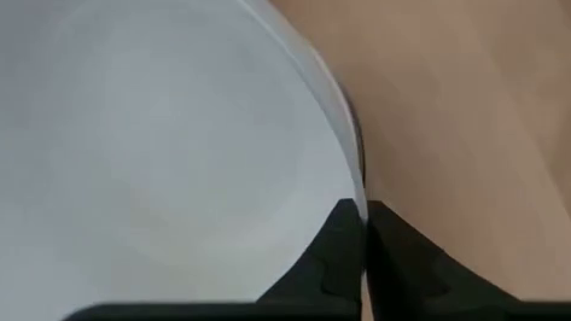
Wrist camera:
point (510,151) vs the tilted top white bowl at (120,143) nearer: tilted top white bowl at (120,143)
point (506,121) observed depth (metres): 0.228
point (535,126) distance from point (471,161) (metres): 0.043
